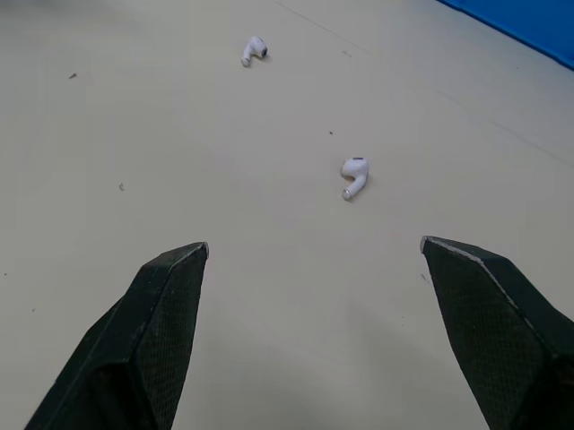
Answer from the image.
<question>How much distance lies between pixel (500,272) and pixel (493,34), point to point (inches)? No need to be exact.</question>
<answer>That's roughly 18 inches.</answer>
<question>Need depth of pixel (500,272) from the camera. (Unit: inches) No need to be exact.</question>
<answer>About 3 inches from the camera.</answer>
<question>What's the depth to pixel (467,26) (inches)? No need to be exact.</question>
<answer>Its depth is about 16 inches.</answer>
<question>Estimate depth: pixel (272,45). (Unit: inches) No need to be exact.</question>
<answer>The camera is 12 inches from pixel (272,45).</answer>
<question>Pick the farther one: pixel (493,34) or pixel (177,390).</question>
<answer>I think pixel (493,34).</answer>
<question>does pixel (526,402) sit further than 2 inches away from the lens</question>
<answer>yes</answer>
